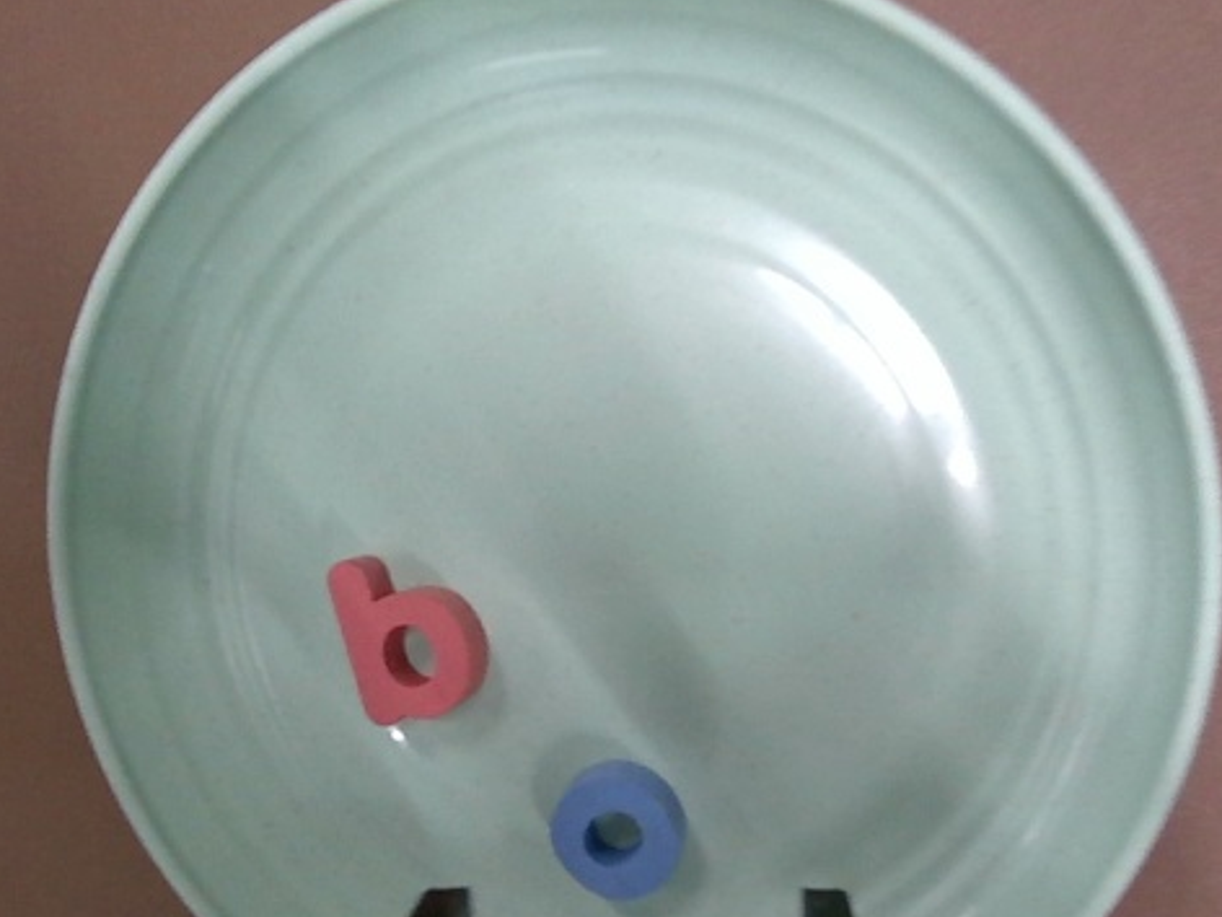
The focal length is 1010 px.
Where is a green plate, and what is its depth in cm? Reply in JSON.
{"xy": [894, 317], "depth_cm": 16.7}
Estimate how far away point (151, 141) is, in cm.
19.0
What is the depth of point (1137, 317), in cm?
14.5
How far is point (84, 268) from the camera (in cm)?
19.6
